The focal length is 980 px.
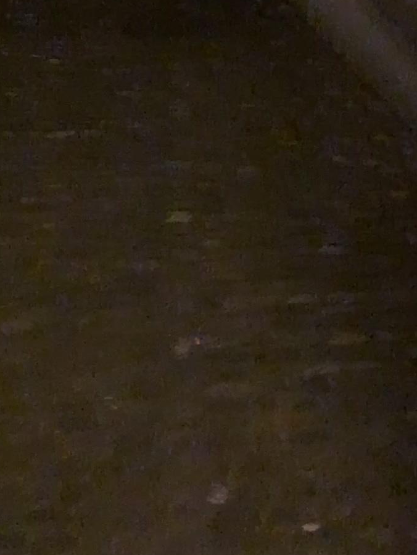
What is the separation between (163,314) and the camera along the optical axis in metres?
2.72

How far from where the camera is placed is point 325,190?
3529 mm

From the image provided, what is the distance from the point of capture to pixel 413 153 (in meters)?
3.82

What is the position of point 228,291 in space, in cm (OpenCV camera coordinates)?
(6, 4, 284)

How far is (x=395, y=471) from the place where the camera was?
208cm

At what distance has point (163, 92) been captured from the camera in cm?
469

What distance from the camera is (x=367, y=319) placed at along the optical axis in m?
2.67

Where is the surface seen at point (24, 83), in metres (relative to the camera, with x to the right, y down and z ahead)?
(-0.90, -0.96, 4.81)

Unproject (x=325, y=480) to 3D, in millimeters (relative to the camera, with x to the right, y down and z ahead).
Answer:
(243, 422, 2060)

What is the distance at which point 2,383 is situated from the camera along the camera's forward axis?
94.5 inches

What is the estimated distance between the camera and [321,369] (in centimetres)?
245

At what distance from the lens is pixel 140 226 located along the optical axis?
3.26 metres
